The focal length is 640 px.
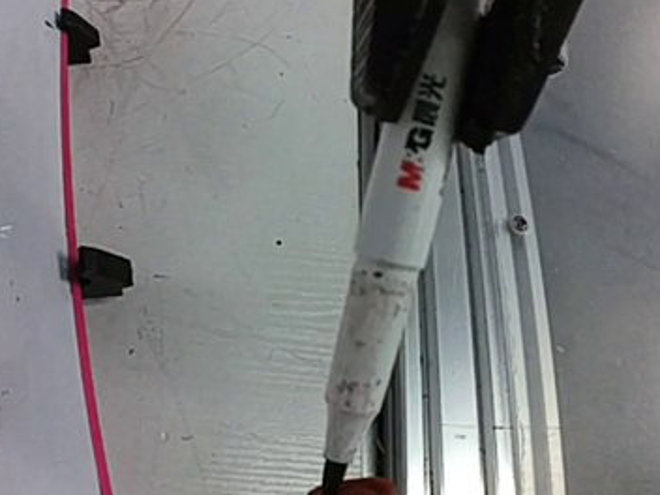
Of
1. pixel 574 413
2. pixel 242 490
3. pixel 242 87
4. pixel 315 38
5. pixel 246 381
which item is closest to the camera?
pixel 242 490

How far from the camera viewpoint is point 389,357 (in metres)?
0.09

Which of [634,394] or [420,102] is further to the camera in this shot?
[634,394]

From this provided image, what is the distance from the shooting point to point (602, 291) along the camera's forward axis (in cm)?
37.1

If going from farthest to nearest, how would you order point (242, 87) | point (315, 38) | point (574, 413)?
point (315, 38), point (242, 87), point (574, 413)

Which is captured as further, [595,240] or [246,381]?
[595,240]

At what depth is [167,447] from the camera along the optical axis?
0.898 feet

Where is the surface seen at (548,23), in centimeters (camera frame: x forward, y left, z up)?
(7.0, -2.6, 2.7)

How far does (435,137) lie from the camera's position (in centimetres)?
7.9

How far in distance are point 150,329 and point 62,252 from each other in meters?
0.06

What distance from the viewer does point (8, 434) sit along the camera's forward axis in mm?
199

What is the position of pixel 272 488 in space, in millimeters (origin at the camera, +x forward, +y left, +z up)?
(277, 27, -110)

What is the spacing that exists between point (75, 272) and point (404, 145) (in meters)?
0.23

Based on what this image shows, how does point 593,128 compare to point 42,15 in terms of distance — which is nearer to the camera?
point 42,15

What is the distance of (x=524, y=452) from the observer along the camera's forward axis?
305 mm

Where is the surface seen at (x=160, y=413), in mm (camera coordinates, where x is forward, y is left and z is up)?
(280, 78, -76)

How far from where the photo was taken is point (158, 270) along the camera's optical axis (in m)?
0.31

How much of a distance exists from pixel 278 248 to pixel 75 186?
11.4 centimetres

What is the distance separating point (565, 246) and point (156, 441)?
0.869 feet

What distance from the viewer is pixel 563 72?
1.523 ft

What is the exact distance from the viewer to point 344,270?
34.2cm

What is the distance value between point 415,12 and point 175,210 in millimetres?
278

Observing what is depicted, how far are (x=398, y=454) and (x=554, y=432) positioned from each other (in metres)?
0.09
